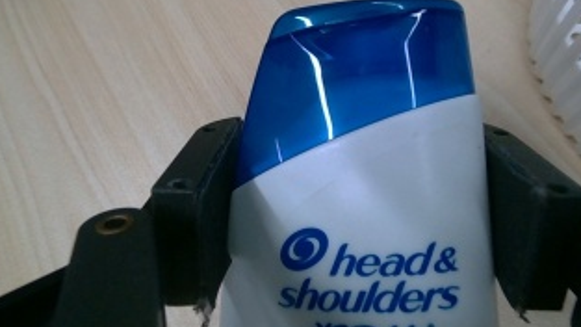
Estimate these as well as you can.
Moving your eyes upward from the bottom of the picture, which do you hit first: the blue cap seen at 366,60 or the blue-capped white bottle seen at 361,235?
the blue-capped white bottle
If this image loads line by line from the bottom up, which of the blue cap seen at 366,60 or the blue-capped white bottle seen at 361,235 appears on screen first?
the blue-capped white bottle
